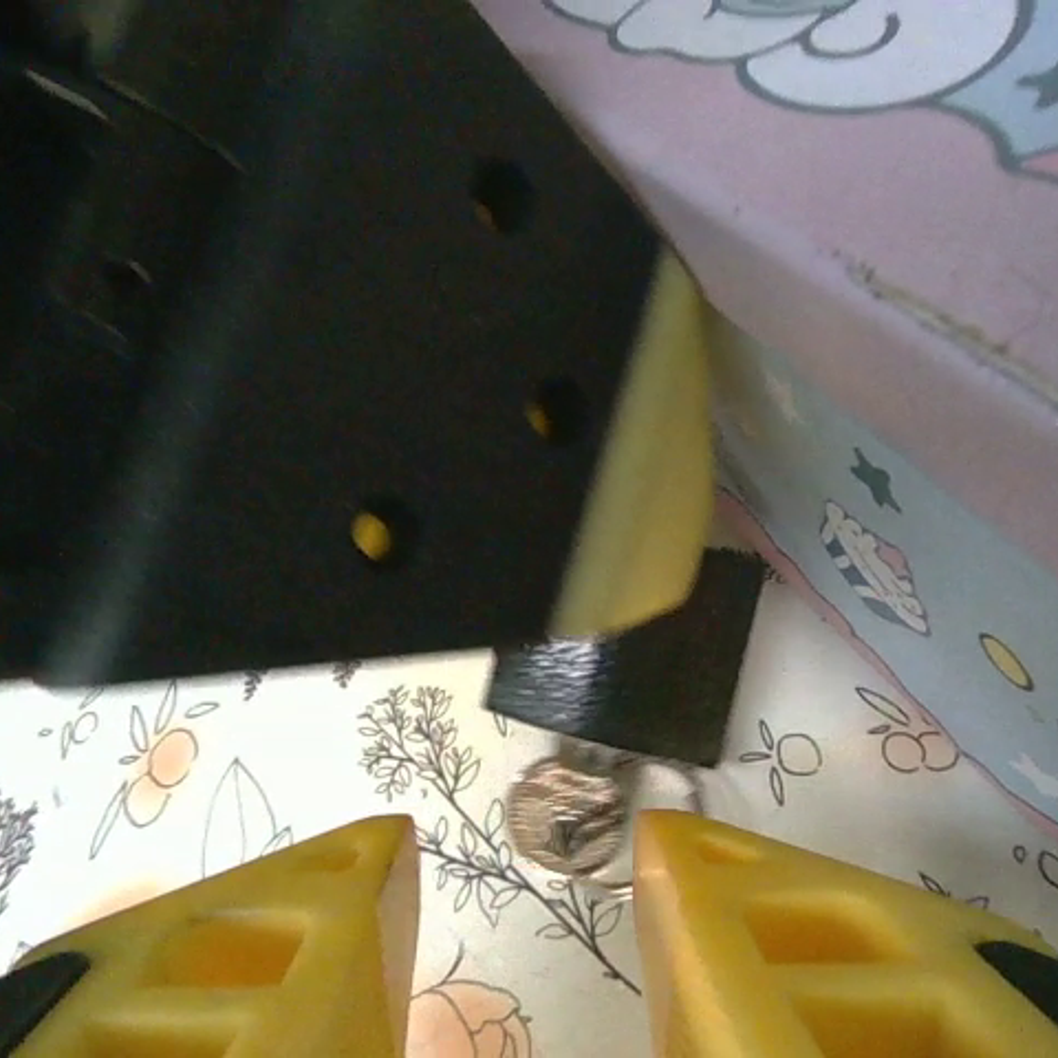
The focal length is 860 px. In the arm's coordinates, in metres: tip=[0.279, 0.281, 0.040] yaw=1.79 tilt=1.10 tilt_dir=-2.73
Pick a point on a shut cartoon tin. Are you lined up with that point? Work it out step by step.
Shut cartoon tin: at (951, 331)
Spot straight below the gripper: (526, 856)
Offset right in the picture: about 0.046 m
Offset up in the picture: about 0.014 m
Picture right, in the arm's axes = (cos(yaw), sin(yaw)) = (cos(1.79), sin(1.79)) = (-0.217, 0.976)
Picture up, in the arm's axes = (-sin(yaw), cos(yaw)) = (-0.976, -0.217)
Move = offset right * picture right + offset up * picture up = 0.046 * (-0.217, 0.976) + 0.014 * (-0.976, -0.217) = (-0.024, 0.042) m
Goal = tip + move = (0.279, 0.281) + (-0.024, 0.042) = (0.255, 0.323) m
Length of the move = sqrt((-0.024)^2 + 0.042^2) = 0.048 m
Lined up (within 0.02 m)? 0.048 >= 0.02, so no
